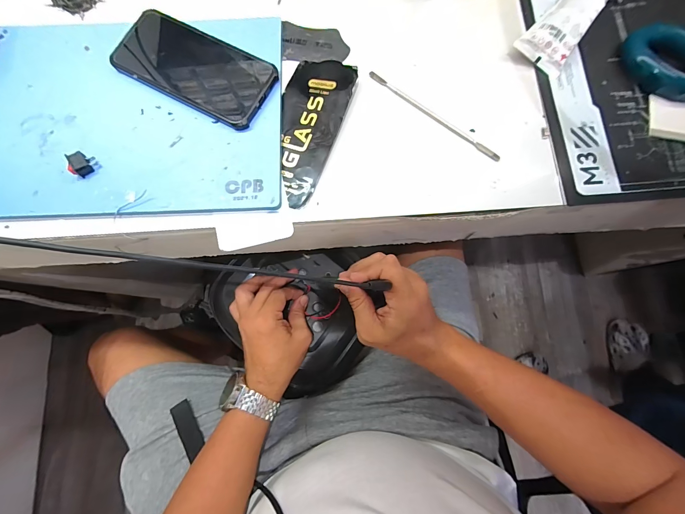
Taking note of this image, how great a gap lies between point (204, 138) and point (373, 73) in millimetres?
190

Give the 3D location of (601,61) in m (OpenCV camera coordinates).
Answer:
(0.282, -0.212, 0.338)

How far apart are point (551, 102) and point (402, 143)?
0.537ft

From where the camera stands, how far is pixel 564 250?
1.076 m

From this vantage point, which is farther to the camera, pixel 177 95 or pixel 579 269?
pixel 579 269

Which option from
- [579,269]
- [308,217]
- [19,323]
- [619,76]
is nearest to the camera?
[308,217]

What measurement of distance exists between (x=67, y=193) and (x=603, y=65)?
1.873 feet

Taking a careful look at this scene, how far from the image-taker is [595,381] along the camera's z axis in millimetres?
1034

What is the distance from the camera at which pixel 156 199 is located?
11.84 inches

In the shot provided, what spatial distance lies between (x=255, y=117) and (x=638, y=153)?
0.393 metres

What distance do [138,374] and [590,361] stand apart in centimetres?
127.9

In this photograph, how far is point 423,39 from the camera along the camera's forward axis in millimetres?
347

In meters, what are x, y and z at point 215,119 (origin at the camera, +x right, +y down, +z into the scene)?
(-0.130, -0.141, 0.318)

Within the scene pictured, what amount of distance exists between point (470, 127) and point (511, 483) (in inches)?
16.91

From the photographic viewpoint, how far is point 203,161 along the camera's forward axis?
30.8 centimetres

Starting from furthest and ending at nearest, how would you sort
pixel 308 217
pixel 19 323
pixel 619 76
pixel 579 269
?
pixel 579 269, pixel 19 323, pixel 619 76, pixel 308 217

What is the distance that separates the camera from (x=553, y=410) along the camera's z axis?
304mm

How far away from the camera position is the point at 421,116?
33.1cm

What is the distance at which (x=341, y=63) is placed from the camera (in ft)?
1.088

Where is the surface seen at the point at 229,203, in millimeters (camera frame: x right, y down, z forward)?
(-108, -51, 299)

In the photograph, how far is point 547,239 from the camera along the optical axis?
1067mm

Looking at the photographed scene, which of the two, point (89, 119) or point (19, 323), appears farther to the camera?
point (19, 323)

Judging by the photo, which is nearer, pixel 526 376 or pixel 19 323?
pixel 526 376
